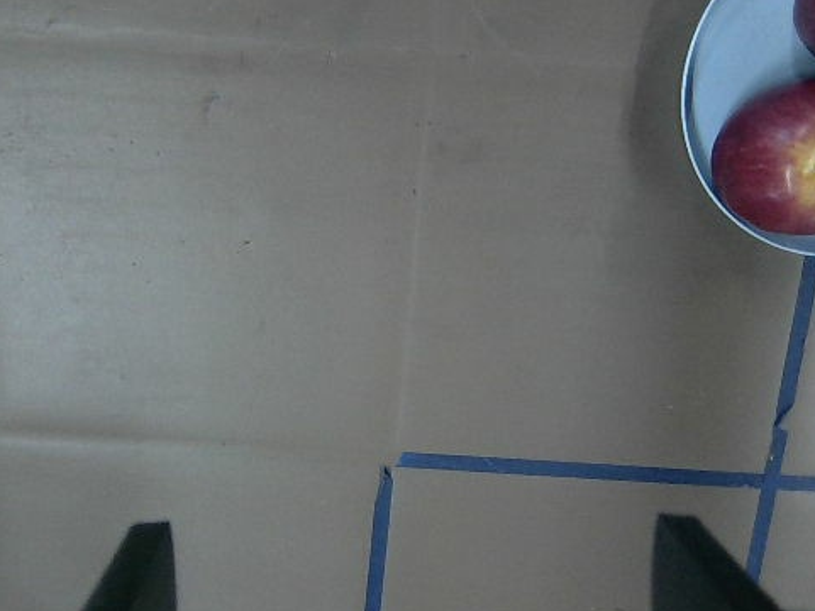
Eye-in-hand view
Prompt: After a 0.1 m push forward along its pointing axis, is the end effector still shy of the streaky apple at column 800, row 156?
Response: Yes.

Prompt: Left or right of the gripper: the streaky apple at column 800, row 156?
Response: Right.

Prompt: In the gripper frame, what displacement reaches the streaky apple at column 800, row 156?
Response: 0.202 m right, 0.083 m up, 0.229 m forward.

